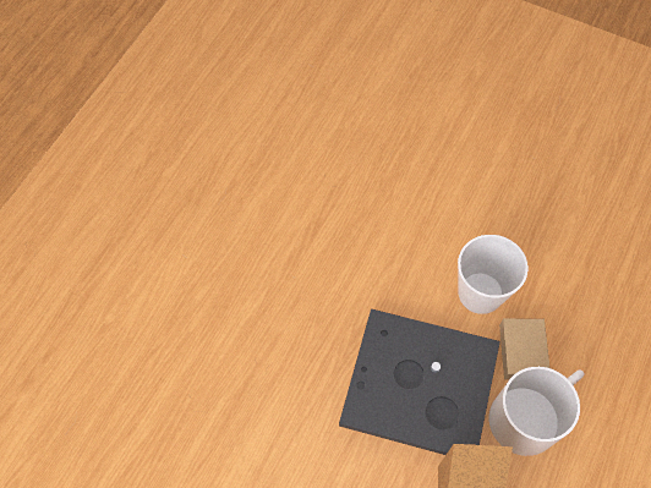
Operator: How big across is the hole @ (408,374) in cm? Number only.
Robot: 4.0
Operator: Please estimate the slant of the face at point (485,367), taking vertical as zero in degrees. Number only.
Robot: 90
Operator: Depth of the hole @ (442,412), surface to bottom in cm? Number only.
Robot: 0.7
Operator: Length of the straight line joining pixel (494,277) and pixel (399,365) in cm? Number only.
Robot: 19.0
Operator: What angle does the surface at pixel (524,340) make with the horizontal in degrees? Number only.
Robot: 0
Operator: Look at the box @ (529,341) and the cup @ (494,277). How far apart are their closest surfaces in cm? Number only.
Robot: 1.8
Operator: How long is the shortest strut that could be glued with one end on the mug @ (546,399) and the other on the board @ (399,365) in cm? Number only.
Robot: 0.6
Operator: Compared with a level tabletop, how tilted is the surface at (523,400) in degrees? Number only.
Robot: 0
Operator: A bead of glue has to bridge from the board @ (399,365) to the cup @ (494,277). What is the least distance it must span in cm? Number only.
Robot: 3.6
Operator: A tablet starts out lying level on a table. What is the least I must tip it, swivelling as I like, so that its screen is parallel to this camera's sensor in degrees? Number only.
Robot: 27
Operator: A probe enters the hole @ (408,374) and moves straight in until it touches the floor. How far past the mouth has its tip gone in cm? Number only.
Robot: 0.7
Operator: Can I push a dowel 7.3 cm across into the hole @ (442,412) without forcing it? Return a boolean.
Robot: false
